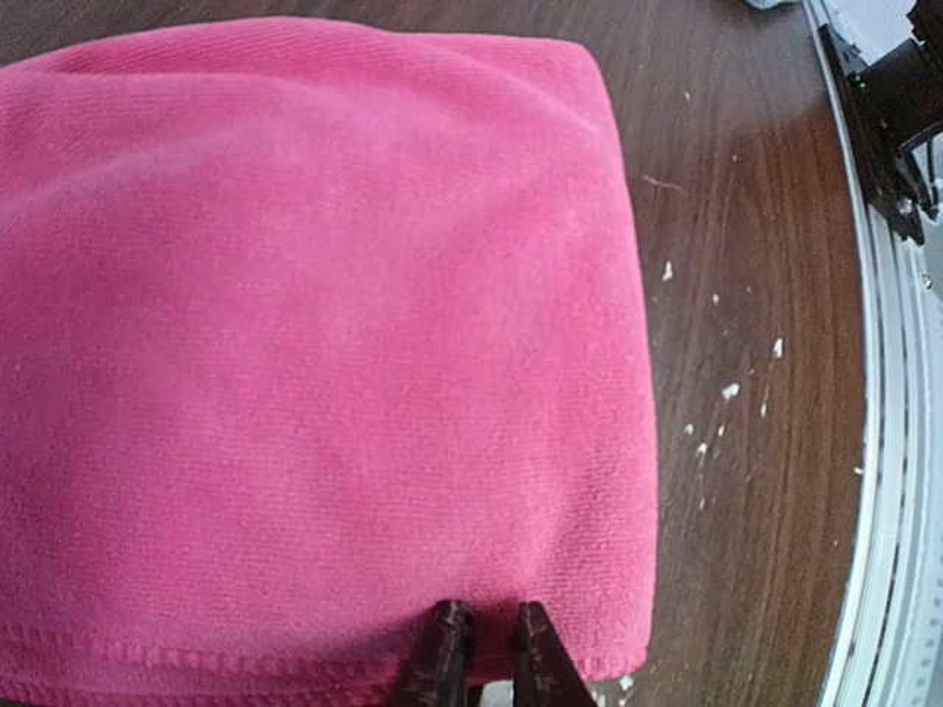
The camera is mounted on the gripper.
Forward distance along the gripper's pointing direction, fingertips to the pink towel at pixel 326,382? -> Around 0.8 in to go.
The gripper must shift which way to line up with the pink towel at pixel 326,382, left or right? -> The answer is left.
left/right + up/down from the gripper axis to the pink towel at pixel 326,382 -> It's 1.2 in to the left and 1.8 in up in the gripper's frame.
